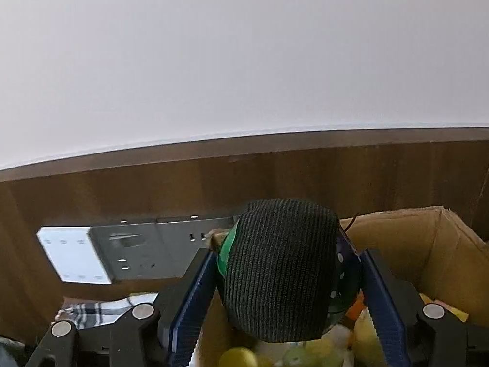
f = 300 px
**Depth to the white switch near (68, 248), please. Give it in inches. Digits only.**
11.2

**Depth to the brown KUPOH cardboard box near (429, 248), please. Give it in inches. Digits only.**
11.4

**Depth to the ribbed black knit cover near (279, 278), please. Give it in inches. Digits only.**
3.4

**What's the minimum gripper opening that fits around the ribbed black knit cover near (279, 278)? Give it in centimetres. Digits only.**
3.4

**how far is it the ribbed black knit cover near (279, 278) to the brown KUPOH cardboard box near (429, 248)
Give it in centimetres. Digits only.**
26.0

